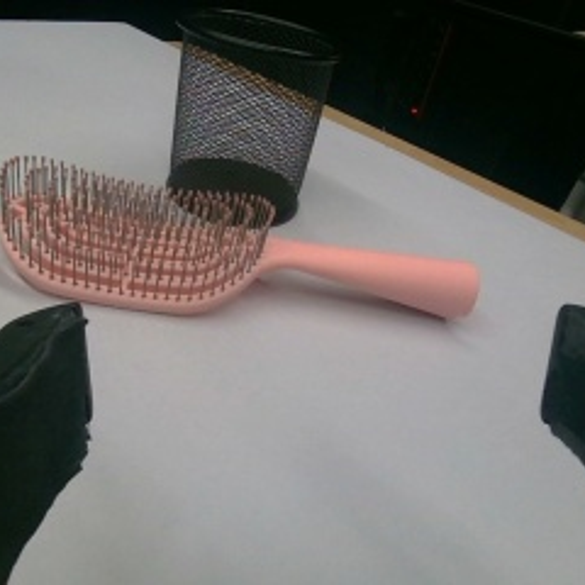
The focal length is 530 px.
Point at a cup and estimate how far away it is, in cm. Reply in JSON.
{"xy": [257, 59], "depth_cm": 25.2}
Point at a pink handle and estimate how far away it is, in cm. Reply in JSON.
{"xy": [427, 283], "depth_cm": 24.8}
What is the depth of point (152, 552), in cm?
14.7
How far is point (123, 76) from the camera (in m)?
0.487
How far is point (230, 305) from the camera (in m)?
0.242
